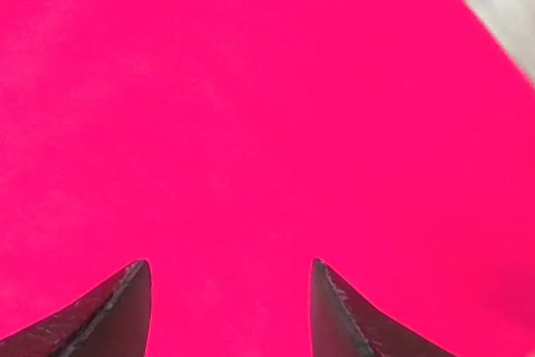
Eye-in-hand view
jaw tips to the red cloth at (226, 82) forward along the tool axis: 5.6 in.
